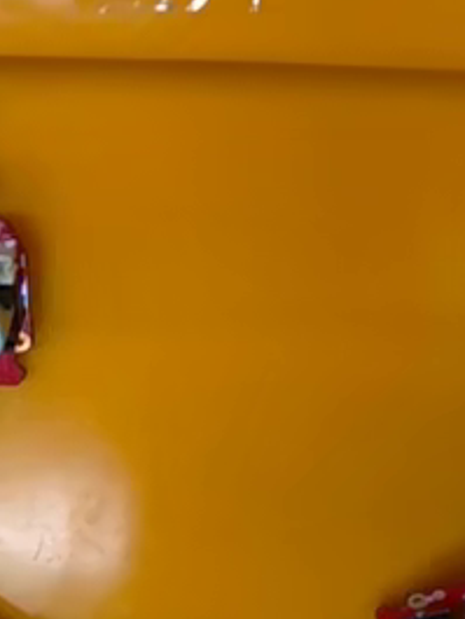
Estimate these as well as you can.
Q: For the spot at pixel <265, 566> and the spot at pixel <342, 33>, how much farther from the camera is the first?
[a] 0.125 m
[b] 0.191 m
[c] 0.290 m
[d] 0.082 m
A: a
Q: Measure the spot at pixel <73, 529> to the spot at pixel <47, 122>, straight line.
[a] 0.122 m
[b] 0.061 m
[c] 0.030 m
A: a
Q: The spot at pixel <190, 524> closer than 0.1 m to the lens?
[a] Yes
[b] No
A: b
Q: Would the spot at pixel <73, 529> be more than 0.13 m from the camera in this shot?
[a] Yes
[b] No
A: a
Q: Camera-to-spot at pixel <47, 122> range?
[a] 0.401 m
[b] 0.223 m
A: b
